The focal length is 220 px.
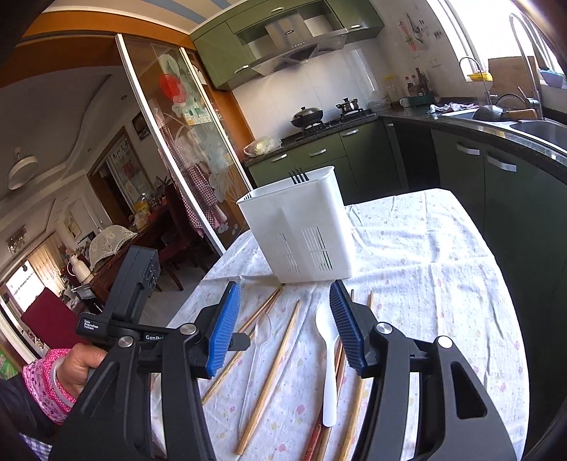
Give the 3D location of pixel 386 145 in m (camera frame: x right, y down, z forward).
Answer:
(0.903, -0.760, 1.609)

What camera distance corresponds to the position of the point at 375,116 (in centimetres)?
149.8

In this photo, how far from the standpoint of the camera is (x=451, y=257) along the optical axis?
0.245 m

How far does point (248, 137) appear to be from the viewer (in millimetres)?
2199

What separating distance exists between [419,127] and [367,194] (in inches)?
41.38

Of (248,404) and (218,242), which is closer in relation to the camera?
(248,404)

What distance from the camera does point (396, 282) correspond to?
0.872 ft

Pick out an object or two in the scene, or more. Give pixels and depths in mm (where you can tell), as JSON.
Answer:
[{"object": "clear plastic spoon", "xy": [260, 333]}, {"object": "white slotted utensil holder", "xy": [301, 227], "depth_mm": 293}, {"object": "glass sliding door", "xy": [184, 149]}, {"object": "white spoon", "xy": [328, 355], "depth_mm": 221}, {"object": "sink", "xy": [539, 128]}]

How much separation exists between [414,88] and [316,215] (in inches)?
73.61

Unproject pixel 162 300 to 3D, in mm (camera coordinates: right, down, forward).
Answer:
(-1314, 737, 2089)

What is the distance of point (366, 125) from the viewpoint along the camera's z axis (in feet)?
5.115

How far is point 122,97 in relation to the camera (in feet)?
6.061

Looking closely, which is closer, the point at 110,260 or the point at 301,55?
the point at 110,260

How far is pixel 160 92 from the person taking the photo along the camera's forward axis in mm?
1073

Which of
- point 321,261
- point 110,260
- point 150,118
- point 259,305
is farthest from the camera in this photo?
point 110,260

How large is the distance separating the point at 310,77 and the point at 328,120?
0.520m

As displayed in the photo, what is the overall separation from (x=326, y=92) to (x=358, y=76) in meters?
0.408

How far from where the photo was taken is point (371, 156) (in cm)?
169.1
